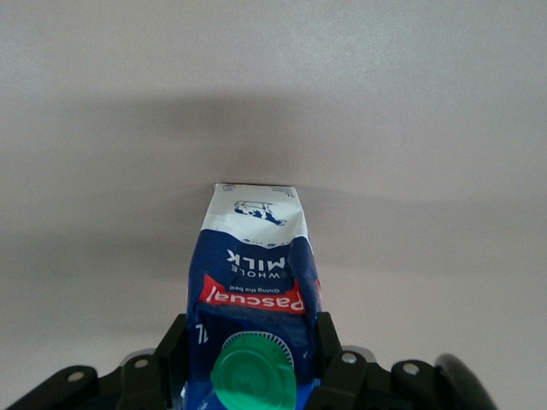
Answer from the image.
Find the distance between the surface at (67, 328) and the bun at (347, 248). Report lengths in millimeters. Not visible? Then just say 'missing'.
missing

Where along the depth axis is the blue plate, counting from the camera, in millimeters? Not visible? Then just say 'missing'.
missing

